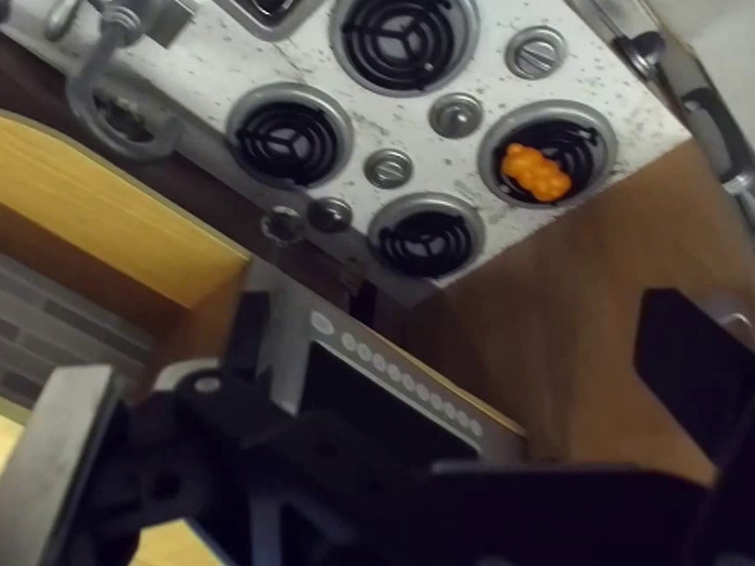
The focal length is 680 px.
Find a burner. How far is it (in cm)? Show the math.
Position in the image: (404, 15)
Endpoints: (332, 27), (476, 27)
Apparent size = 476 - 332 = 144 px
Actual size: about 13.0 cm
Depth = focal length * actual size / apparent size = 680 * 13.0 / 144 = 61.4 cm
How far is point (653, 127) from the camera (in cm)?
65.9
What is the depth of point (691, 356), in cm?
13.8
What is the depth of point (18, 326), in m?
0.475
